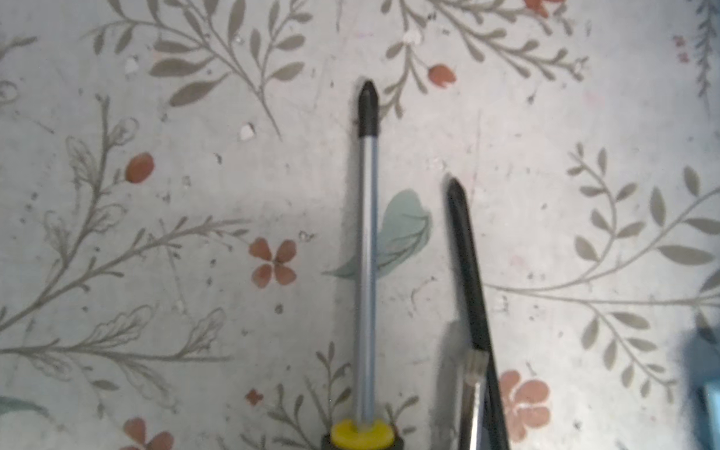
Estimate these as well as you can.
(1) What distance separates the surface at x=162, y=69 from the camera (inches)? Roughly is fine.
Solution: about 4 in
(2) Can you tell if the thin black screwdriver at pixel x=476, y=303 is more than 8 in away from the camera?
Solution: no
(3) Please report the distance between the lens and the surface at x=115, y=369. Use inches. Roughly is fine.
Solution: about 4 in
